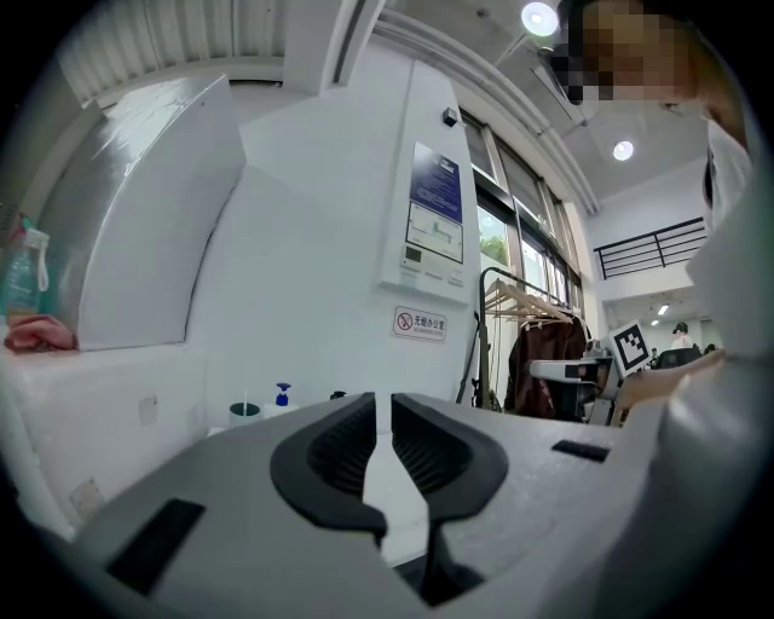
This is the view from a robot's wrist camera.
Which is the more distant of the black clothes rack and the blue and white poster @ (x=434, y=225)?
blue and white poster
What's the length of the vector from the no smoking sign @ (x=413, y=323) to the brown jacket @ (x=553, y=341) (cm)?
101.2
